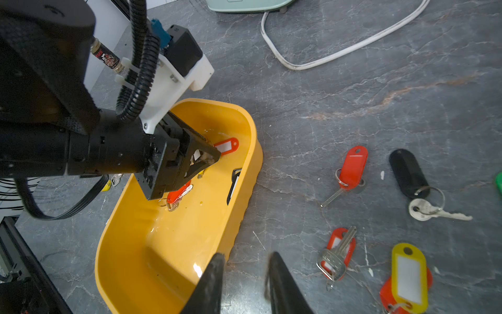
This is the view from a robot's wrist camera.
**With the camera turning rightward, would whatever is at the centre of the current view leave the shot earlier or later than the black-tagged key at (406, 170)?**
earlier

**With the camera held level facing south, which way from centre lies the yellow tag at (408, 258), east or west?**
west

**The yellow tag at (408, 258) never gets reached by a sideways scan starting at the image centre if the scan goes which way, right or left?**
left

